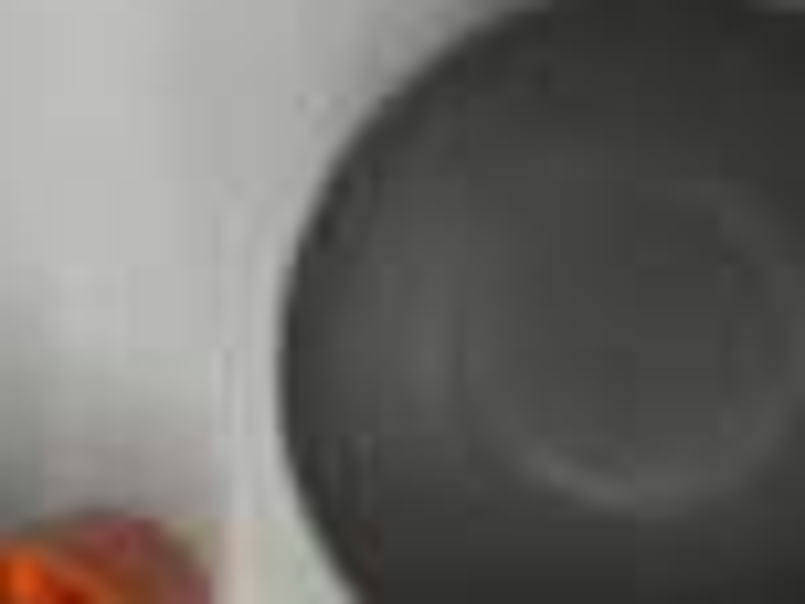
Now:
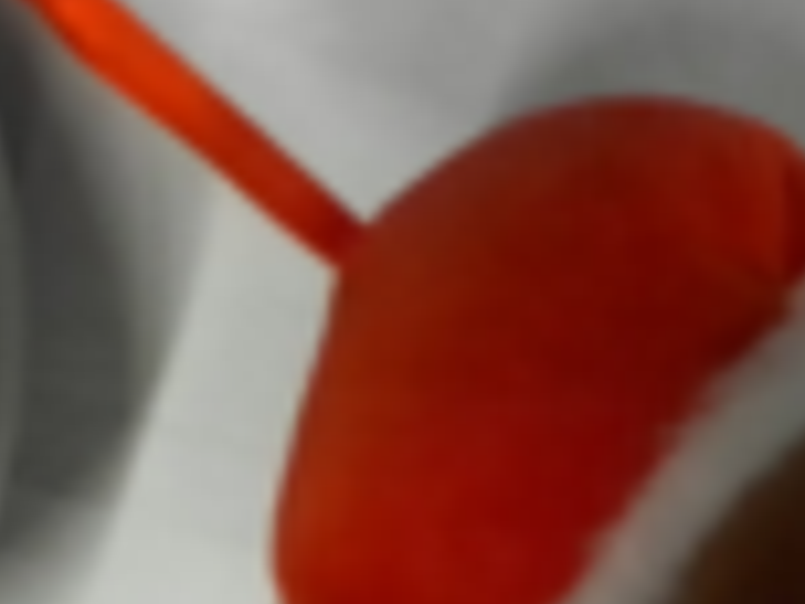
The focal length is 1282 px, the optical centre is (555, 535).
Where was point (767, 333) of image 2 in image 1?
out of view
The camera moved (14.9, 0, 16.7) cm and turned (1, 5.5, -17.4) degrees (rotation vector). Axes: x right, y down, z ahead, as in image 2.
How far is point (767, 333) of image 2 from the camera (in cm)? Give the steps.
Same point in image 1: out of view, so can't triangulate
Depth by eye ≈ 12.4 cm
